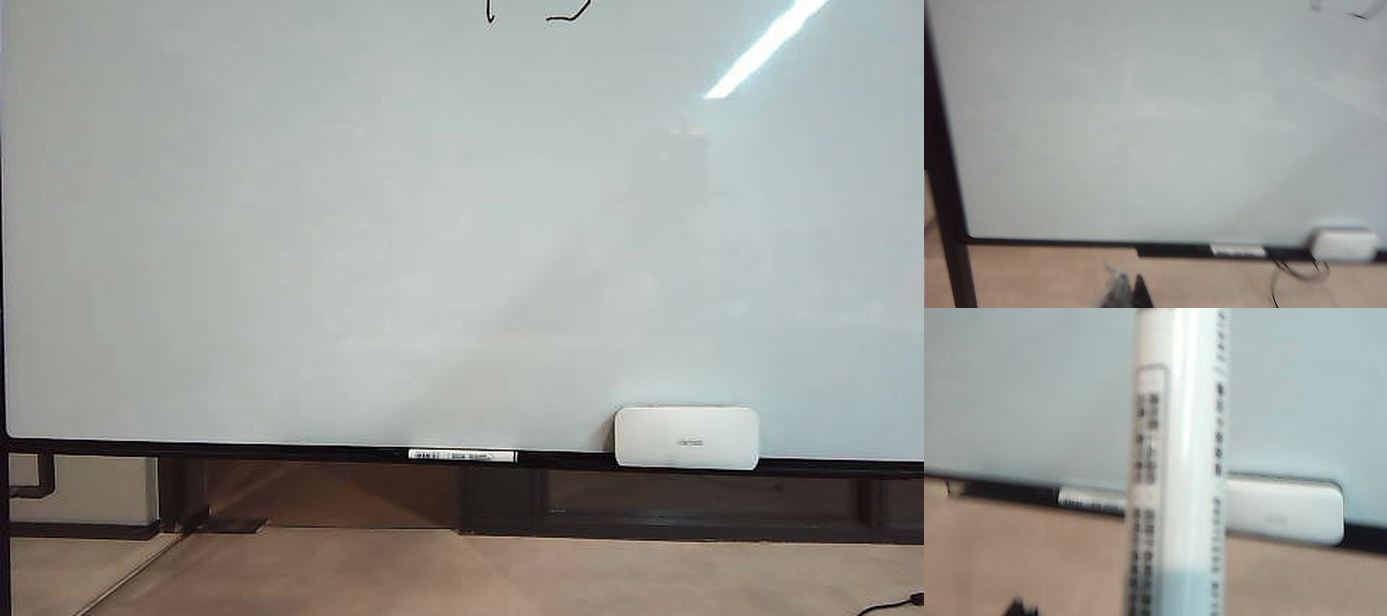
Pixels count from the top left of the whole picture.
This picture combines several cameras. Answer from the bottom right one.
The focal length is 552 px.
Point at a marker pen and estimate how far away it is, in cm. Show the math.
Location: (1181, 380)
Endpoints: (1132, 426), (1225, 430)
Span in the image = √((1225 − 1132)² + (430 − 426)²) = 93 px
Physical span ≈ 1.3 cm
Distance from the camera = focal length × physical span / span in the image = 552 × 1.3 / 93 = 7.7 cm
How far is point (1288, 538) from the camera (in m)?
0.553
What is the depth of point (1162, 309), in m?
0.077
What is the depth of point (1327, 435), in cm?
51.0
